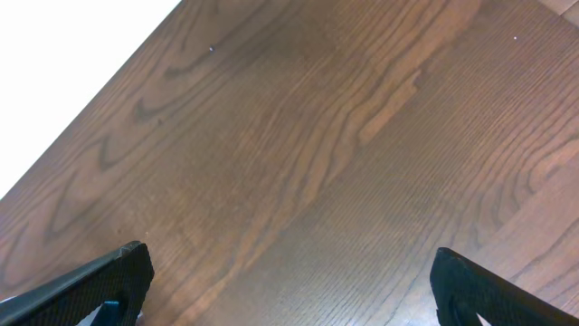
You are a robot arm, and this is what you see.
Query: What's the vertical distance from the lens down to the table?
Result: 38.5 cm.
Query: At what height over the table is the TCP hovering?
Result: 28.9 cm.
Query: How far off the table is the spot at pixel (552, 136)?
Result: 0.0 cm.
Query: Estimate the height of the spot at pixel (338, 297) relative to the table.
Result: 0.0 cm.
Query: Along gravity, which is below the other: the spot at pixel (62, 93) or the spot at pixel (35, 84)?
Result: The spot at pixel (62, 93).
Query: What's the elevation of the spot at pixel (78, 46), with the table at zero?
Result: 8.0 cm.
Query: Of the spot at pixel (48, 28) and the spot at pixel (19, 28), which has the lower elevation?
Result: The spot at pixel (48, 28).
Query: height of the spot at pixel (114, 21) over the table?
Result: 6.5 cm.
